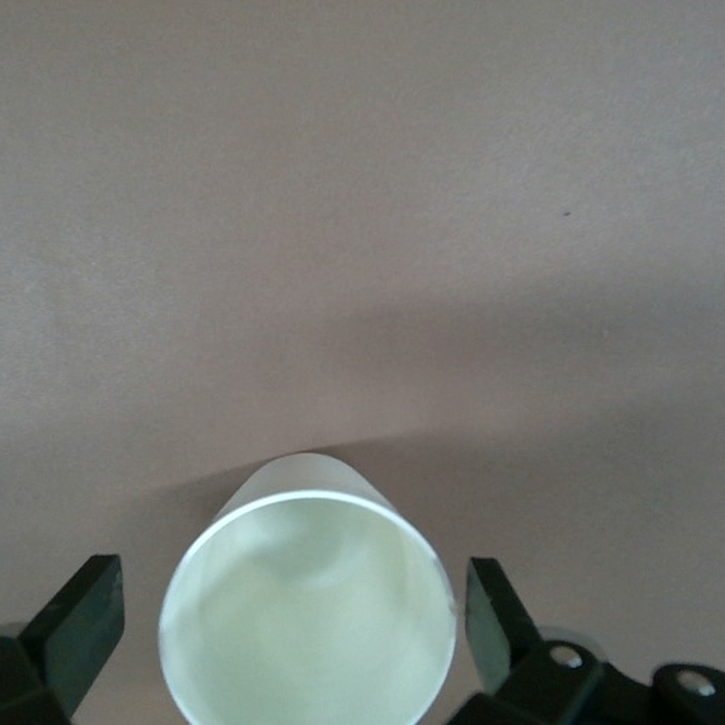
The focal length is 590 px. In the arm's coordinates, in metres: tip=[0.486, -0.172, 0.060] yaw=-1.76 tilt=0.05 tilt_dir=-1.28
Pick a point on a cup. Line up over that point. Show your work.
Cup: at (304, 633)
Going straight down, the gripper lands at: (298, 518)
Offset right in the image ≈ 0.001 m
Offset up in the image ≈ -0.032 m
Image right, in the arm's axes = (cos(yaw), sin(yaw)) = (cos(-1.76), sin(-1.76)) = (-0.188, -0.982)
Image up, in the arm's axes = (-sin(yaw), cos(yaw)) = (0.982, -0.188)
Move = offset right × image right + offset up × image up = 0.001 × (-0.188, -0.982) + (-0.032) × (0.982, -0.188) = (-0.032, 0.005) m
Goal = tip + move = (0.486, -0.172) + (-0.032, 0.005) = (0.454, -0.167) m
Distance to move = √((-0.032)² + 0.005²) = 0.032 m
Already lined up (within 0.02 m)? 0.032 ≥ 0.02, so no
